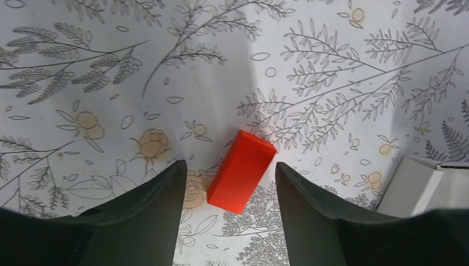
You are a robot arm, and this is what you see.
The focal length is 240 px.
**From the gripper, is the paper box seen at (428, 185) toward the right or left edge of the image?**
right

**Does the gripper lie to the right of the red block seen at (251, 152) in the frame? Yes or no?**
no

